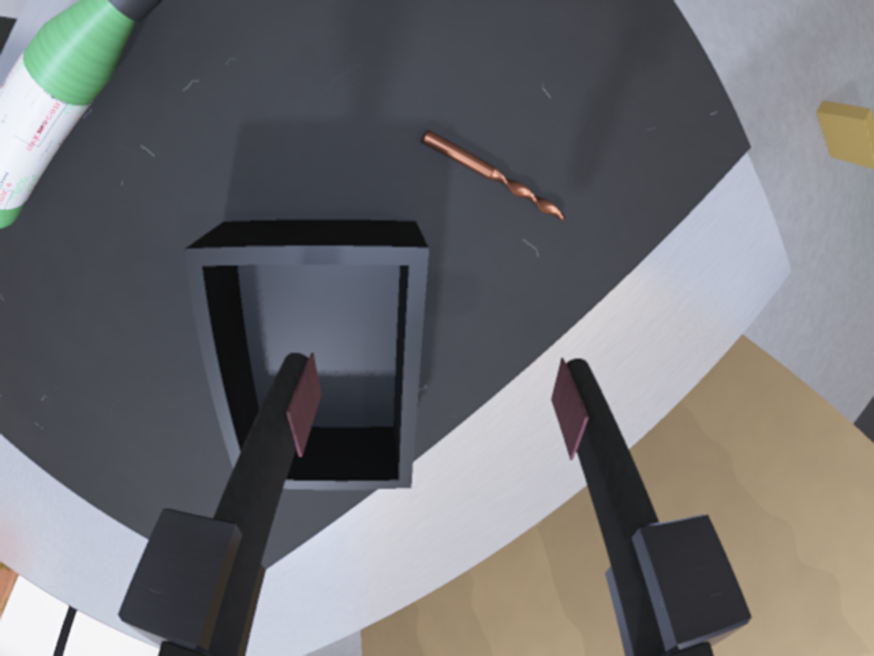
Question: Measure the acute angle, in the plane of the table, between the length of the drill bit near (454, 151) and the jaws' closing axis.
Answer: 27°

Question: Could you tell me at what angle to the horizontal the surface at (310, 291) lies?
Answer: 0°

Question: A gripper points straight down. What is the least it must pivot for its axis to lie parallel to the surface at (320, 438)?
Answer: 0°

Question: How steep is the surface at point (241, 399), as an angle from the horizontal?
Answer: 90°

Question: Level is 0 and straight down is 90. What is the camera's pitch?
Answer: 61°

